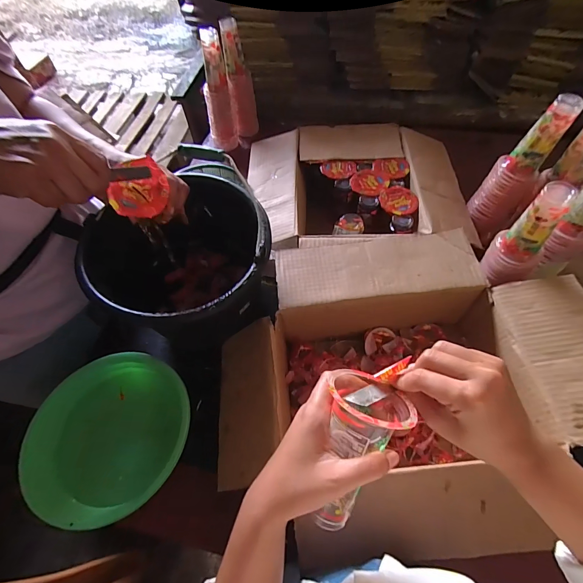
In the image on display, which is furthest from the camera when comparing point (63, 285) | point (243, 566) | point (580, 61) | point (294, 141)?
point (580, 61)

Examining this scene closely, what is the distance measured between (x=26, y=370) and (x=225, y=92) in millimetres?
757

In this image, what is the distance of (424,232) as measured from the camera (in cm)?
59.7

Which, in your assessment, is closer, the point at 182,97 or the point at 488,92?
the point at 488,92

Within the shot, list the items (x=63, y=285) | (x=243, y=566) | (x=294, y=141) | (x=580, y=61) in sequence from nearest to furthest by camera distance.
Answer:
(x=243, y=566) → (x=63, y=285) → (x=294, y=141) → (x=580, y=61)

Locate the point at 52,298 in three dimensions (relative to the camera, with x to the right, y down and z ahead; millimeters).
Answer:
(-382, 12, 525)

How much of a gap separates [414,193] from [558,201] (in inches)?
9.97

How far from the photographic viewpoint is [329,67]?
93.9 centimetres

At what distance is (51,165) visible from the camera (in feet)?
0.921

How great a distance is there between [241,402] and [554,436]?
408 millimetres

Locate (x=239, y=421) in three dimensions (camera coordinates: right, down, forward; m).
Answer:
(-0.075, 0.189, 0.477)

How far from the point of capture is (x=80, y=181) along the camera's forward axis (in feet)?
1.015

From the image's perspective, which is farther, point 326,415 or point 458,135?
point 458,135

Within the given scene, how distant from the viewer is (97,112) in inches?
85.17

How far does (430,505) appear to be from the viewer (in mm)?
390

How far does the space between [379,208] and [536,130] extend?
10.49 inches

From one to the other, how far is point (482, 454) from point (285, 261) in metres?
0.392

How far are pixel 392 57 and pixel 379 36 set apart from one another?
0.064 meters

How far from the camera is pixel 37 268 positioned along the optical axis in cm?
48.9

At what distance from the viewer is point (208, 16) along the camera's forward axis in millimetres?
861

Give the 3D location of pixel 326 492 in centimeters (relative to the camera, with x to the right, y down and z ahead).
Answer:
(2.6, 14.5, 23.7)

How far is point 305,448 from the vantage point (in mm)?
256

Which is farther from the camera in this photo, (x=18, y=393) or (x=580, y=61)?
(x=580, y=61)
